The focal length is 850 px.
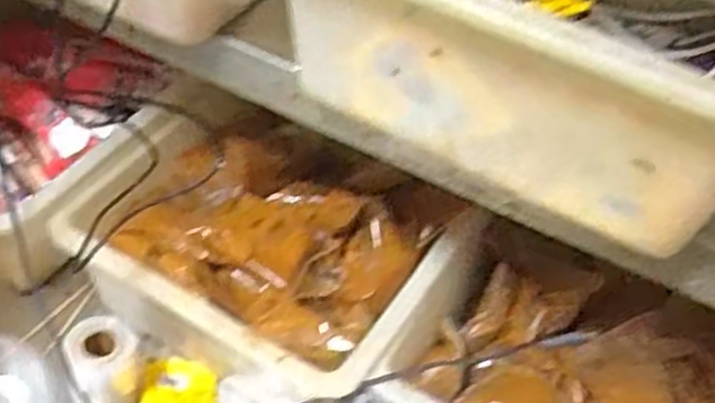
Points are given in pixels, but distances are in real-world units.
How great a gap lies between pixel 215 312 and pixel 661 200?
12.53 inches

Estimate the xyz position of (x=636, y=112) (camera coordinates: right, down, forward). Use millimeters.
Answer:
(116, -37, 368)

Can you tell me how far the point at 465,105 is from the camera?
0.43m

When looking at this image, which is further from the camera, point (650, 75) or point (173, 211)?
point (173, 211)

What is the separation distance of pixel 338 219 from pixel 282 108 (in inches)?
6.40

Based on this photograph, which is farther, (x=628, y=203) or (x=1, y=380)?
(x=1, y=380)

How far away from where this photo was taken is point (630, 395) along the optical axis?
66.1 cm

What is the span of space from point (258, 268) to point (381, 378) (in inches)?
5.15

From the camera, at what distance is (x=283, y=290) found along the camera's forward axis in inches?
24.78

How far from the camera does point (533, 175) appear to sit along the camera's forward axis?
1.444ft

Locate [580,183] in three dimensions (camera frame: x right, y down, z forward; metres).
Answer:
(0.108, -0.009, 0.425)

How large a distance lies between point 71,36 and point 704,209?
0.69 meters

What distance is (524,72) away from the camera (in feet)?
1.29

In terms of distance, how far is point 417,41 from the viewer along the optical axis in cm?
41.5

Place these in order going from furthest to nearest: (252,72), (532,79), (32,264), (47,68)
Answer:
(47,68)
(32,264)
(252,72)
(532,79)

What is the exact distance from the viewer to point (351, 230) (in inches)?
27.23

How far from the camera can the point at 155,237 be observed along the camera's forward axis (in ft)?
2.09

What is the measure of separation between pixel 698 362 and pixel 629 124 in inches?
13.98

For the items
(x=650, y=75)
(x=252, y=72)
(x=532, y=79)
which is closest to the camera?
(x=650, y=75)

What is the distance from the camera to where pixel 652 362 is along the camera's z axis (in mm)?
656

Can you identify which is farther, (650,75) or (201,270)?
(201,270)

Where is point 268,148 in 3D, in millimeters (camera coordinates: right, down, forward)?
(-76, -45, 718)

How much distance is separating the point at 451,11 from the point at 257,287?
1.103 feet
